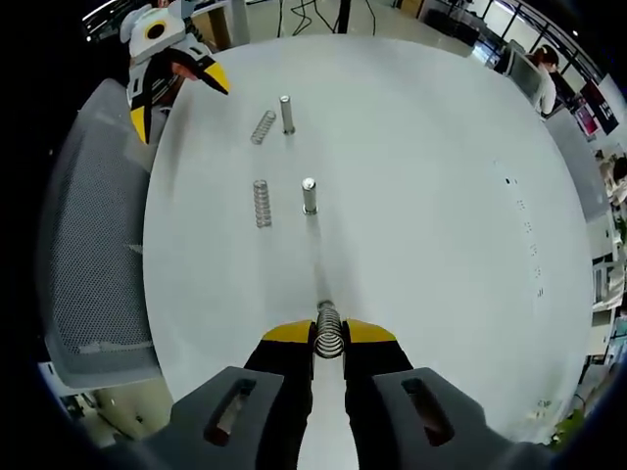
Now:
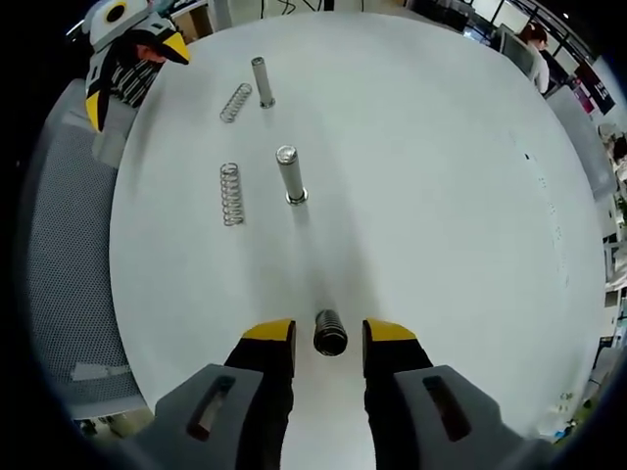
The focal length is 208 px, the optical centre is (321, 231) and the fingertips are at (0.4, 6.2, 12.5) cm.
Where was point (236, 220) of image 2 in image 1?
[265, 223]
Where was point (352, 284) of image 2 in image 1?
[348, 287]
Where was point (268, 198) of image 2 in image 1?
[289, 208]
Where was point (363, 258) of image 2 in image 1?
[358, 266]
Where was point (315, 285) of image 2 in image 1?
[320, 287]
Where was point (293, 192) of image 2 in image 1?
[308, 205]
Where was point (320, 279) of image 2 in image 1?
[324, 282]
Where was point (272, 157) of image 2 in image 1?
[295, 180]
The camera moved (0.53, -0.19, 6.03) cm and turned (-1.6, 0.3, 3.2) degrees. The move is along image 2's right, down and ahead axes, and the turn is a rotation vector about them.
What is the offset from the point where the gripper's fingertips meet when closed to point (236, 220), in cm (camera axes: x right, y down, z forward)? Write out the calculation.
Same point in image 1: (265, 223)
Lens distortion: too large to triangulate
Depth by eye ≈ 15.3 cm
Right of the camera ≈ -6.7 cm
Down from the camera ≈ -0.9 cm
From the fingertips = (right, down, depth) - fingertips = (-6.7, -0.9, 15.3) - (0.4, 6.2, 12.5) = (-7.1, -7.1, 2.8) cm
Between the fingers? no
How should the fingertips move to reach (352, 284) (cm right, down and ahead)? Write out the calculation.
Same point in image 1: (348, 287)
Lens distortion: small
Corrected for the turn = (348, 287) rotated by (1.6, -0.3, -3.2) degrees = (350, 279)
Shift in y = 279 - 284 = -5 px, too small to triangulate
Depth by eye ≈ 14.2 cm
Right of the camera = (x - centre x) · depth / focal length = (352 - 321) · 14.2 / 208 = 2.1 cm
Down from the camera = (y - centre y) · depth / focal length = (284 - 231) · 14.2 / 208 = 3.6 cm
From the fingertips = (right, down, depth) - fingertips = (2.1, 3.6, 14.2) - (0.4, 6.2, 12.5) = (1.7, -2.6, 1.7) cm
Between the fingers? no
